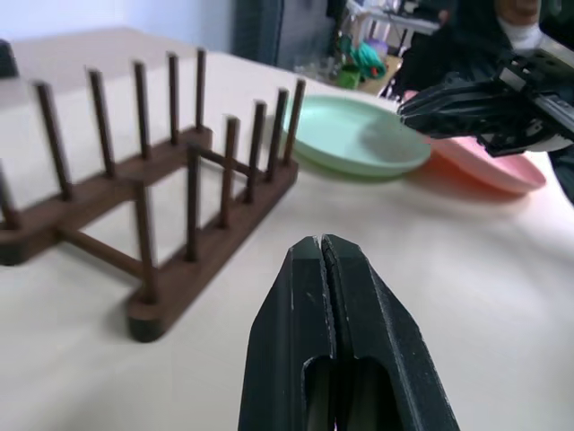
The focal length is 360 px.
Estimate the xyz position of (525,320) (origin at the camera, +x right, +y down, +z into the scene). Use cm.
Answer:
(16.8, 7.2, 24.5)

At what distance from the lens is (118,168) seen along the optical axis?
300mm

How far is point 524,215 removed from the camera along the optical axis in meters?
0.363

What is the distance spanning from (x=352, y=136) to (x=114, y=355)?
371mm

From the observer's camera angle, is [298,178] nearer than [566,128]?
No

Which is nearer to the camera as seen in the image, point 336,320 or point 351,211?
point 336,320

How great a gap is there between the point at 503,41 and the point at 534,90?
2.654 feet

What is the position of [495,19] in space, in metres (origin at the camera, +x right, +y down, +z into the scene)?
(0.522, -0.496, 0.868)

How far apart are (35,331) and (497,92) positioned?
33.1 cm

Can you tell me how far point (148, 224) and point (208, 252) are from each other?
0.196 ft

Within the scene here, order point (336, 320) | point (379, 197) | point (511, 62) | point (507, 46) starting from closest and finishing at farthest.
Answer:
point (336, 320)
point (511, 62)
point (379, 197)
point (507, 46)

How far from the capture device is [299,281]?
0.241 ft

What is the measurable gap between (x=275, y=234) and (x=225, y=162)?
74mm

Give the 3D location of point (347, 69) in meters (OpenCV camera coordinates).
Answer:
(0.183, -0.442, 1.047)

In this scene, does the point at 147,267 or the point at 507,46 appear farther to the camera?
the point at 507,46

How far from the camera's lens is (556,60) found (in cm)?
24.5

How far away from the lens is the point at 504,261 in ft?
0.962

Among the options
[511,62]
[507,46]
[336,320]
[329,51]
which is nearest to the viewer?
[336,320]

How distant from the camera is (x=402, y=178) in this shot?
1.270ft

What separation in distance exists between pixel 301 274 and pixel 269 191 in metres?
0.229

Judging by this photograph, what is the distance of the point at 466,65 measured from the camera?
2.891 feet

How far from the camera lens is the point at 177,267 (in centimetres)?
21.9

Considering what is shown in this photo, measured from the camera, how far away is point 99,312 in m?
0.200
